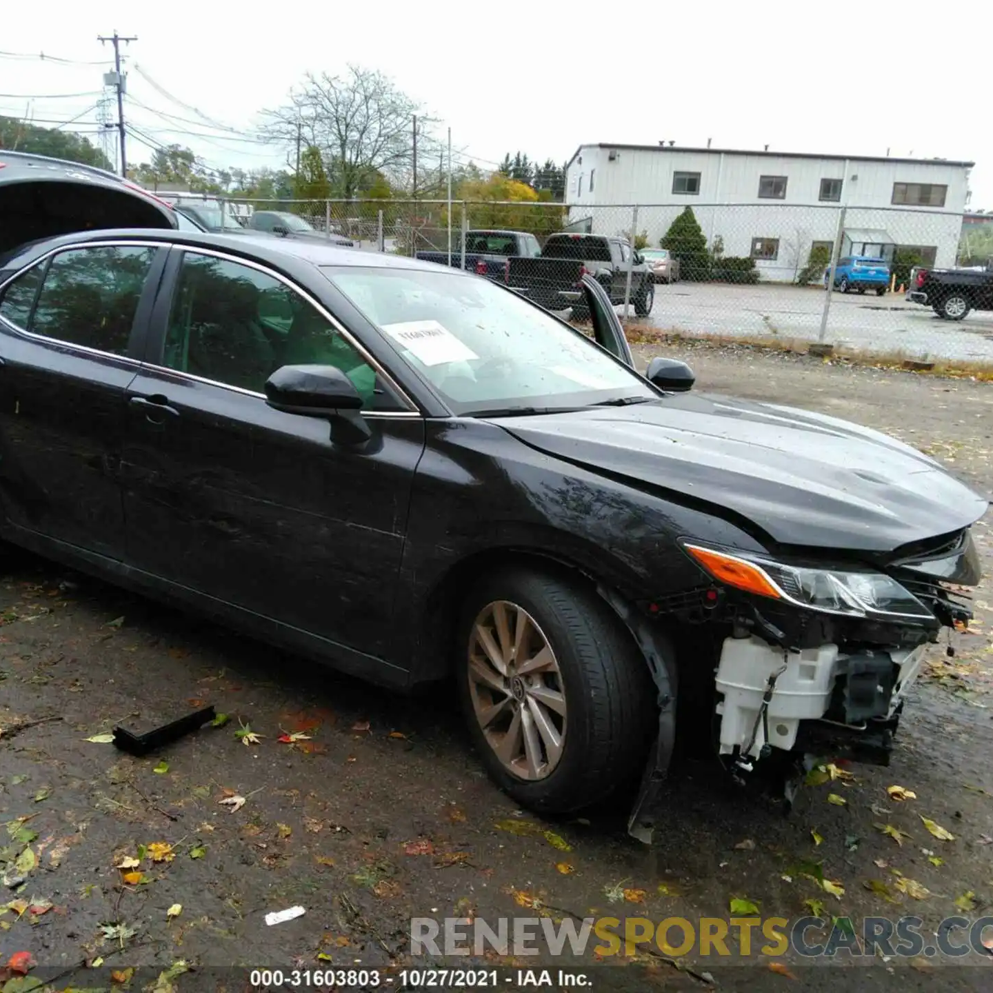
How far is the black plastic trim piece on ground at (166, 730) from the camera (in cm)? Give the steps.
Endpoints: (112, 741), (215, 719)
Actual size: about 35.9 cm
Size in pixels = sqrt((215 - 112)^2 + (741 - 719)^2) = 105 px
Focal length: about 920 px
Distance from the camera = focal length * actual size / size in pixels = 920 * 35.9 / 105 = 314.6 cm
